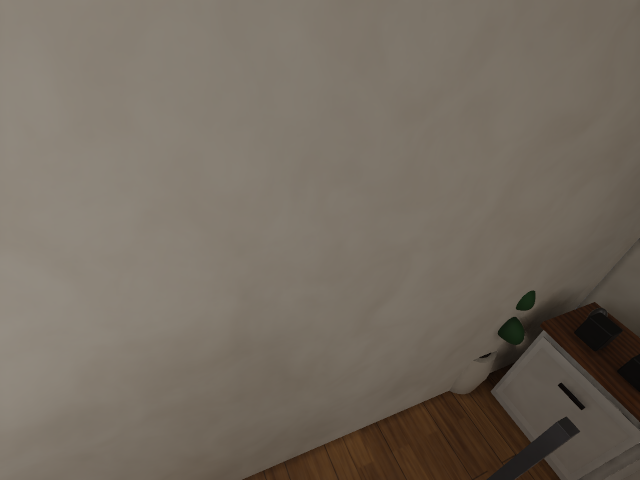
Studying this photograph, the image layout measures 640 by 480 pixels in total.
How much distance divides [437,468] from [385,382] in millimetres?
872

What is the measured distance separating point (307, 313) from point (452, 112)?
2.963 feet

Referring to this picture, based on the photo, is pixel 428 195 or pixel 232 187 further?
pixel 428 195

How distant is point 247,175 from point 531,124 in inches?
41.05

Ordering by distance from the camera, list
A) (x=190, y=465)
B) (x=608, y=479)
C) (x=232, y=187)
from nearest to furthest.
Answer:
(x=232, y=187), (x=190, y=465), (x=608, y=479)

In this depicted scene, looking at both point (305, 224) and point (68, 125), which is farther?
point (305, 224)

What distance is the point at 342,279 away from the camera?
55.68 inches

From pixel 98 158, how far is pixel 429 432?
291.5 cm

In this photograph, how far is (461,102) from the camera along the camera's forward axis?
1.091m

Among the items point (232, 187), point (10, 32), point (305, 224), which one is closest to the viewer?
point (10, 32)

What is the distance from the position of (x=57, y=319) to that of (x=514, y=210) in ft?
5.766

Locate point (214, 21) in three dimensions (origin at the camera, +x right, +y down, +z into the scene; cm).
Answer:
(-20.6, -42.6, 70.1)

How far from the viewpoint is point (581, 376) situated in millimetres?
2313

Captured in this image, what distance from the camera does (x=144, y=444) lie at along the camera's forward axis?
1.582m

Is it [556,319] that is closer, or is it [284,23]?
[284,23]

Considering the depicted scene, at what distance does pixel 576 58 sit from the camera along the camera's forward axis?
1.176 meters

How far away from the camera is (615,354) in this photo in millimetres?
2321

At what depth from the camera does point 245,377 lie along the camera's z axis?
157.7cm

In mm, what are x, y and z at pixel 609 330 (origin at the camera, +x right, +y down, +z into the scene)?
(1795, 561, 2228)

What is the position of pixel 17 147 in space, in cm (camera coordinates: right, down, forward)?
(-58.7, -18.0, 69.8)

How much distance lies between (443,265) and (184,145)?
1271mm

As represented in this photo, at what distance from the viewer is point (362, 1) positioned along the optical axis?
0.790 metres

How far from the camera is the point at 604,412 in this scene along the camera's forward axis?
2.214 meters
